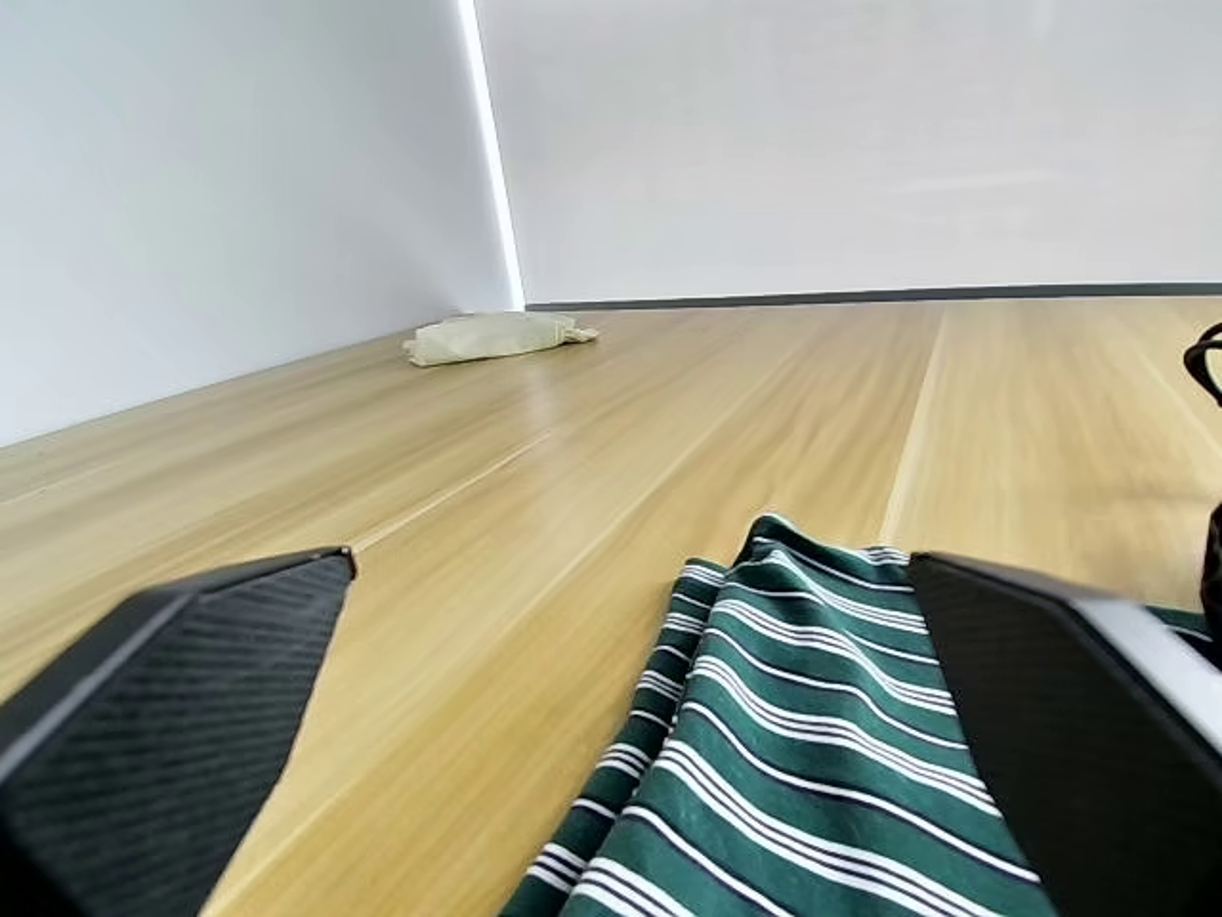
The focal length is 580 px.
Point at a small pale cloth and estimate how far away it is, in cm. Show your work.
Pixel: (461, 339)
Endpoints: (403, 346), (575, 323)
Size in pixels = sqrt((575 - 403)^2 + (346 - 323)^2) = 174 px
Real size ≈ 19.6 cm
Depth = focal length * real size / size in pixels = 580 * 19.6 / 174 = 65.3 cm
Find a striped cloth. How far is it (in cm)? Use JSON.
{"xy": [787, 772], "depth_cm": 17.0}
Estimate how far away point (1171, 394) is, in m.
0.399
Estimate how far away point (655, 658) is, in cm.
22.0
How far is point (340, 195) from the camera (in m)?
0.729
